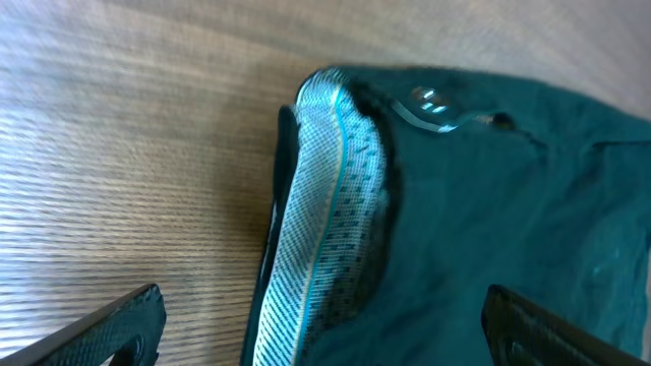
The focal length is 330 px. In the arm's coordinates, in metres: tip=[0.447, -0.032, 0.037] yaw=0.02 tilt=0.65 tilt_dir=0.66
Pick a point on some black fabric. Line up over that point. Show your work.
Black fabric: at (521, 208)
Going straight down, the gripper lands at: (271, 262)
Error right in the picture ≈ 0.185 m
Error up in the picture ≈ 0.006 m
Picture right, in the arm's axes = (cos(yaw), sin(yaw)) = (cos(0.02), sin(0.02)) = (1.000, 0.020)
Picture up, in the arm's axes = (-sin(yaw), cos(yaw)) = (-0.020, 1.000)
Move = error right × picture right + error up × picture up = 0.185 × (1.000, 0.020) + 0.006 × (-0.020, 1.000) = (0.185, 0.010) m
Target = tip + move = (0.447, -0.032) + (0.185, 0.010) = (0.632, -0.022) m
Length of the move = √(0.185² + 0.010²) = 0.185 m
Lined up to begin with (within 0.02 m)? 0.185 ≥ 0.02, so no
